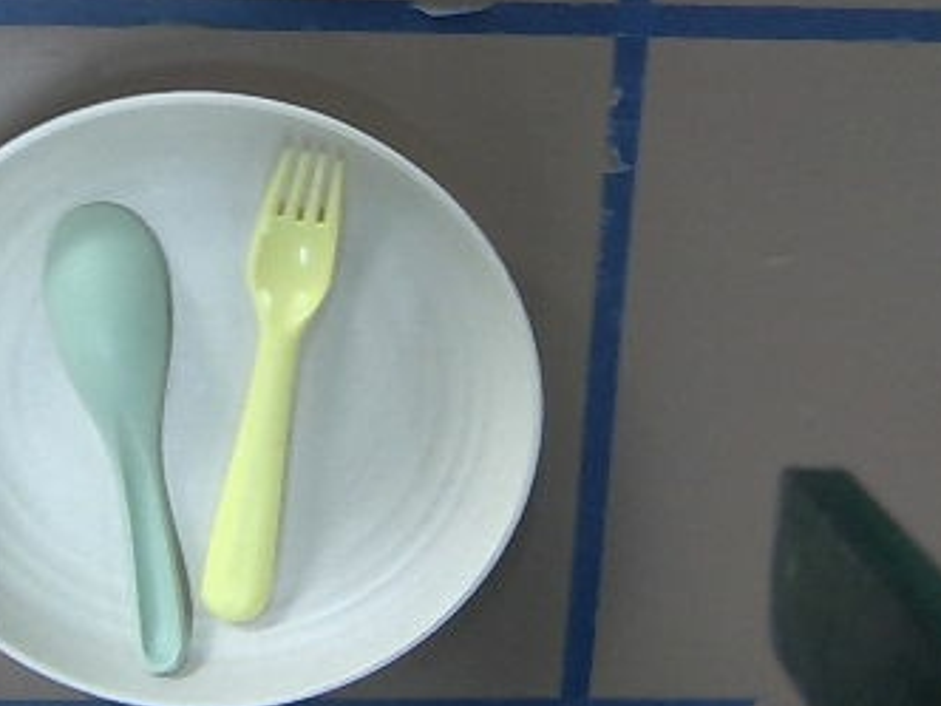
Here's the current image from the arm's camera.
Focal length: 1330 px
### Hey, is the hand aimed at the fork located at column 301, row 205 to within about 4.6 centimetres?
yep

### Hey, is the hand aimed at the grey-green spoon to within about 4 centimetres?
nope

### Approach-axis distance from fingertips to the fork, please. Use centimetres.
Looks like 23.3 centimetres.

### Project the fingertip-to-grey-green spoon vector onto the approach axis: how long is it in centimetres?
Approx. 22.1 centimetres.

